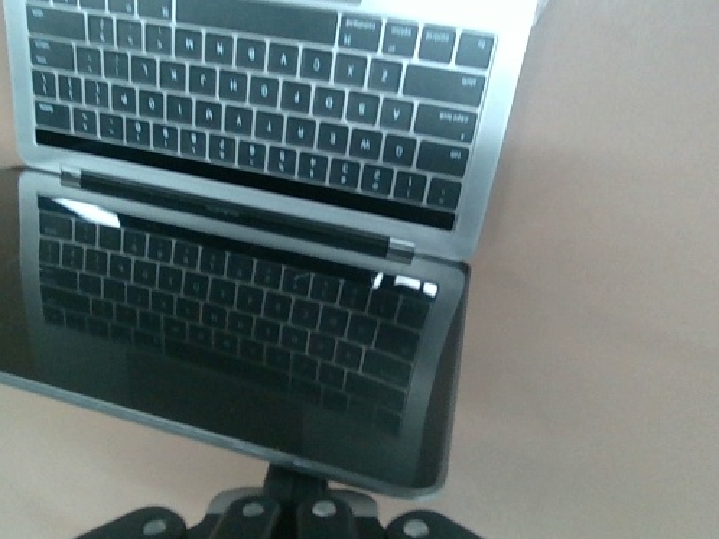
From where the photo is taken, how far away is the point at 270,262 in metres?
0.27

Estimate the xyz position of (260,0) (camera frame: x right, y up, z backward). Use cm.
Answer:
(-5.2, 14.1, -28.9)

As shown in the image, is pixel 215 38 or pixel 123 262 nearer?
pixel 123 262

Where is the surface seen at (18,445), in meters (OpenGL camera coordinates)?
(-0.300, -0.155, -0.480)

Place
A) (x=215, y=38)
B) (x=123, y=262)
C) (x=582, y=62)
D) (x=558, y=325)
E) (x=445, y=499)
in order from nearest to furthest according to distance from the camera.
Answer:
(x=123, y=262)
(x=582, y=62)
(x=215, y=38)
(x=558, y=325)
(x=445, y=499)

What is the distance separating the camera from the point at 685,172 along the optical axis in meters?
0.28

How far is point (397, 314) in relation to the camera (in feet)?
0.77

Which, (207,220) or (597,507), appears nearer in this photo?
(207,220)

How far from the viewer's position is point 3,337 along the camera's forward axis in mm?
167

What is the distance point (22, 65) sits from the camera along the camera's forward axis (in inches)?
13.35

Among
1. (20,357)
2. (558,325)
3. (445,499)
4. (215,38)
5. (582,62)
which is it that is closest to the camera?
(20,357)

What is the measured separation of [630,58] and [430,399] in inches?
7.98

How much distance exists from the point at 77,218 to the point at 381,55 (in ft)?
0.59

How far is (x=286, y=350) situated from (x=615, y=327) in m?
0.21

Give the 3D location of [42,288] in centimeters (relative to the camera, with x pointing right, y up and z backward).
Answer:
(-11.9, -0.7, -20.5)

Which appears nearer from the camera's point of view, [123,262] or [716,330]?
[123,262]

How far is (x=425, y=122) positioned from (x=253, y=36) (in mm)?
103

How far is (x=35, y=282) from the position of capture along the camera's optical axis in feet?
0.68

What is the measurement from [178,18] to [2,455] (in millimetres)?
422

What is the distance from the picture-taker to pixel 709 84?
267 mm

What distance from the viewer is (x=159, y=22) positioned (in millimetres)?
307

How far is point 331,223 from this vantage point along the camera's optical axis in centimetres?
32.7

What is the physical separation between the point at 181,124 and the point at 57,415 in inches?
11.11
